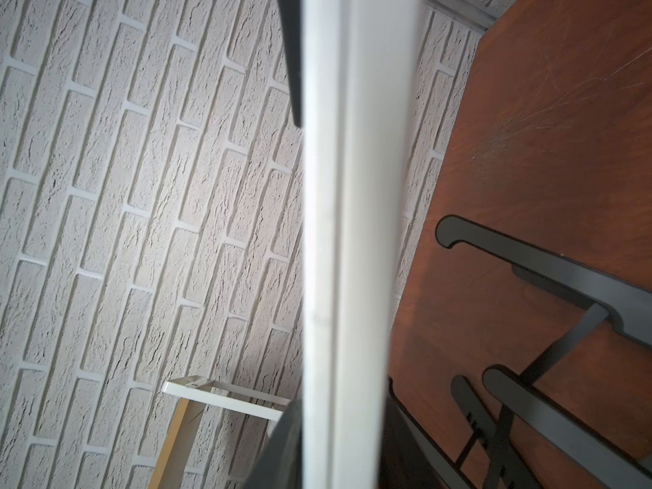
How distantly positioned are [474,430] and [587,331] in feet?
0.651

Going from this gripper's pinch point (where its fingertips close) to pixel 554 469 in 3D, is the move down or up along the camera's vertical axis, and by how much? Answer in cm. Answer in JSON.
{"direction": "down", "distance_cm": 12.4}

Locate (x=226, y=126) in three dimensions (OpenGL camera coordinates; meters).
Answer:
(-0.198, 0.221, -0.571)

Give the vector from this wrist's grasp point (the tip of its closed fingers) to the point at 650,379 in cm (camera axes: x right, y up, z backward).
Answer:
(21.9, -3.4, -8.0)

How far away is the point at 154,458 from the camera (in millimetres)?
597

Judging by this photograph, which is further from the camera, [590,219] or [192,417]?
[192,417]

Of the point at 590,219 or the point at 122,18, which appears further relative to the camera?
the point at 122,18

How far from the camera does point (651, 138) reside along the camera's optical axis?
0.709 feet

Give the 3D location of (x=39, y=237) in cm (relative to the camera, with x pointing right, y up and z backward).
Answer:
(-53.6, 1.2, -54.8)

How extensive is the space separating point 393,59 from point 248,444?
760 mm

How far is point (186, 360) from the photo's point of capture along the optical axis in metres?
0.591

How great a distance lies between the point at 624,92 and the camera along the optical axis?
0.819ft

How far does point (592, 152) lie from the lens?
0.862 ft

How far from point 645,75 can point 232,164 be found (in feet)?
1.929

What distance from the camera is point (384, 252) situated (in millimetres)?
46

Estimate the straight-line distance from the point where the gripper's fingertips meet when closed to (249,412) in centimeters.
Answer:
32.7

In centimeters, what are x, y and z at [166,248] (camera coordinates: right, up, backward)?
(-31.9, -0.8, -57.3)

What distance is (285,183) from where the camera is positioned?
0.587m

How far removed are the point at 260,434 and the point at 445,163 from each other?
69.5cm

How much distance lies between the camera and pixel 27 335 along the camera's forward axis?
0.556 meters

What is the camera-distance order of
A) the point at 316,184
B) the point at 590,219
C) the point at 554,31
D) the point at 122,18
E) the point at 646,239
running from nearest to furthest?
the point at 316,184 → the point at 646,239 → the point at 590,219 → the point at 554,31 → the point at 122,18

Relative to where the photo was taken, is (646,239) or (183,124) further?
(183,124)

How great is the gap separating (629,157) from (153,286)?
72.5cm

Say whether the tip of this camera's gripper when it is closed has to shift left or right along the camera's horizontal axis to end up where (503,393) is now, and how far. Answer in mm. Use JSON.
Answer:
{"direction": "right", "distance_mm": 131}

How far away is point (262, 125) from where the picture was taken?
1.891 feet

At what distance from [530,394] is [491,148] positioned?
1.210ft

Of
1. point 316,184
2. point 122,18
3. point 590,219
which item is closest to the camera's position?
point 316,184
